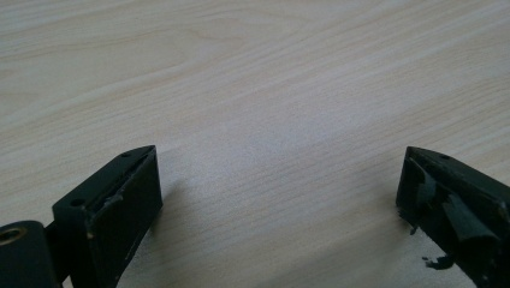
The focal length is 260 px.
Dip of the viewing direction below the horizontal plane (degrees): 64
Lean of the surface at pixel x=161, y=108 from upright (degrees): 90
